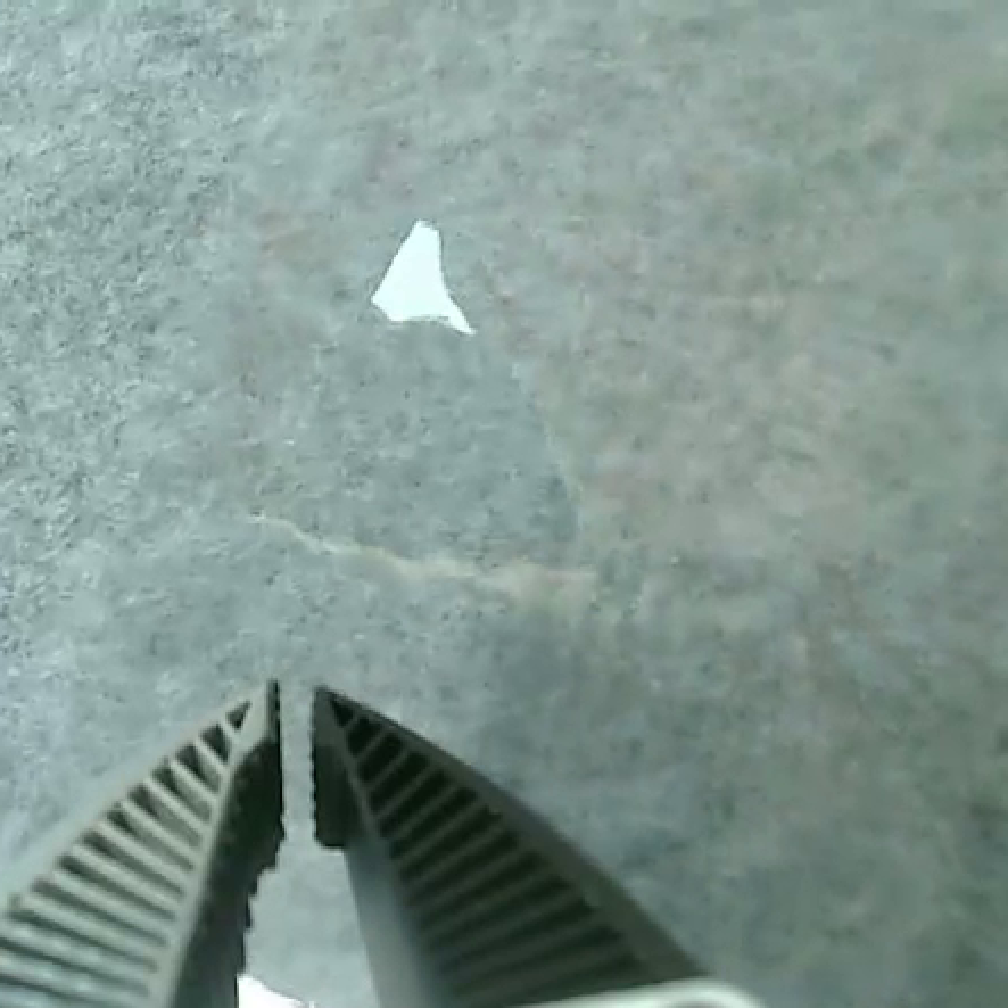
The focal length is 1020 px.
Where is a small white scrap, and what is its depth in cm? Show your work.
Location: (410, 294)
Opposite edges: (375, 303), (443, 278)
Size in pixels = sqrt((443 - 375)**2 + (303 - 278)**2) = 72 px
Actual size ~ 1.3 cm
Distance = focal length * actual size / size in pixels = 1020 * 1.3 / 72 = 18.4 cm
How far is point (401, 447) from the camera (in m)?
0.183
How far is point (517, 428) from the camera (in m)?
0.178
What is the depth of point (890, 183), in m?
0.171
